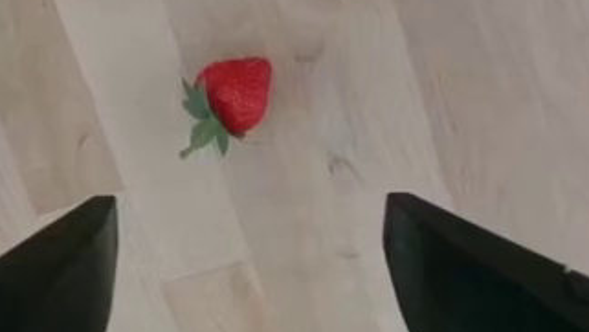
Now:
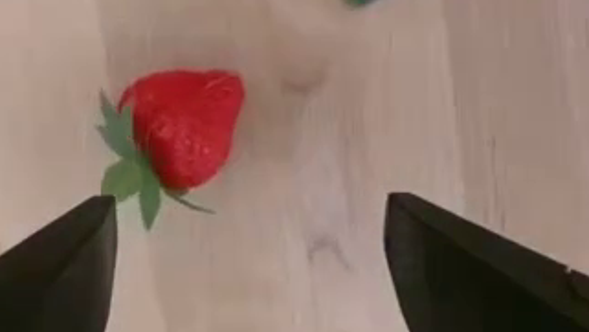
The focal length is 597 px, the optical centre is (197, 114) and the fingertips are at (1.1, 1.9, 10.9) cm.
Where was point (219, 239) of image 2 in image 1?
[269, 162]
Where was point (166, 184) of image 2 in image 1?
[230, 131]
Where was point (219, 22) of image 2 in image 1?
[249, 25]
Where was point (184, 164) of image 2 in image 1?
[240, 115]
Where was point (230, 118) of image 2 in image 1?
[265, 84]
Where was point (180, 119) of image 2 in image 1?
[234, 88]
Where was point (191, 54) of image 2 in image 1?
[234, 47]
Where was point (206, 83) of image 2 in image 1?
[247, 65]
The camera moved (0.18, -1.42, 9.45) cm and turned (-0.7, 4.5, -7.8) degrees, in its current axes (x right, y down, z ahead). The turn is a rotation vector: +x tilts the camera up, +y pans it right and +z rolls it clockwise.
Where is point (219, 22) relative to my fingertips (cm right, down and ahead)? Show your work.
Match in image 1: (249, 25)
Lens distortion: small
Without the rotation = (249, 25) rotated by (0.7, -4.5, 7.8) degrees = (214, 23)
Parallax in x = 214 - 219 = -5 px, too small to triangulate
Depth ≈ 16.6 cm
Right of the camera = (x - centre x) · depth / focal length = (219 - 197) · 16.6 / 597 = 0.6 cm
Down from the camera = (y - centre y) · depth / focal length = (22 - 114) · 16.6 / 597 = -2.6 cm
From the fingertips = (right, down, depth) - fingertips = (0.6, -2.6, 16.6) - (1.1, 1.9, 10.9) = (-0.5, -4.5, 5.7) cm
Between the fingers? no
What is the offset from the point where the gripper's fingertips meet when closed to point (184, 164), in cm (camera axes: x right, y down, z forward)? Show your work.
Match in image 1: (240, 115)
Lens distortion: small
Without the rotation = (240, 115) rotated by (0.7, -4.5, 7.8) degrees = (193, 110)
Parallax in y = 110 - 164 = -54 px
Pixels from centre = 110 - 114 = -4 px
Depth = (focal length · move down - pixels from centre · move ahead) / parallax = (597 · (-1.42) - (-4) · 9.45) / (-54) = (-847.74 - (-37.8)) / (-54) = -809.94 / (-54) = 15.0 cm
Right of the camera = (x - centre x) · depth / focal length = (184 - 197) · 15.0 / 597 = -0.3 cm
Down from the camera = (y - centre y) · depth / focal length = (164 - 114) · 15.0 / 597 = 1.3 cm
From the fingertips = (right, down, depth) - fingertips = (-0.3, 1.3, 15.0) - (1.1, 1.9, 10.9) = (-1.4, -0.6, 4.1) cm
Between the fingers? no
